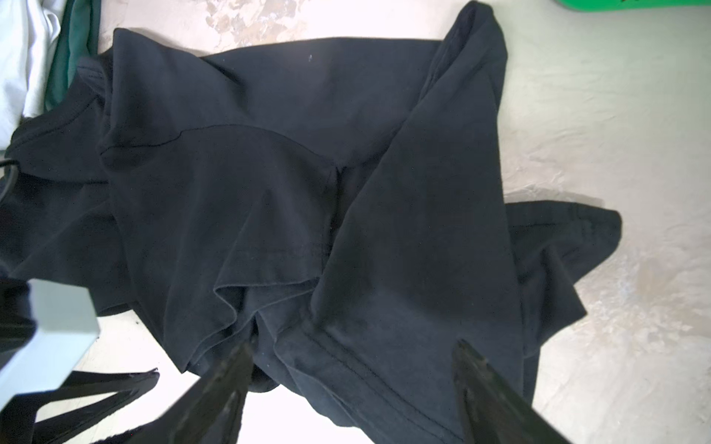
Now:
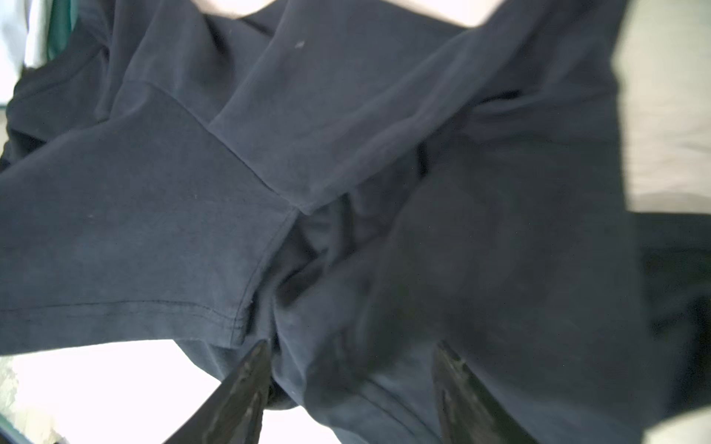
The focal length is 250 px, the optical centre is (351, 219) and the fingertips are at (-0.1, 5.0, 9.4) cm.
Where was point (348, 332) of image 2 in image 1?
[310, 300]
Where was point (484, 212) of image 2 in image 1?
[408, 207]
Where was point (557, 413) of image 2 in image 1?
[468, 337]
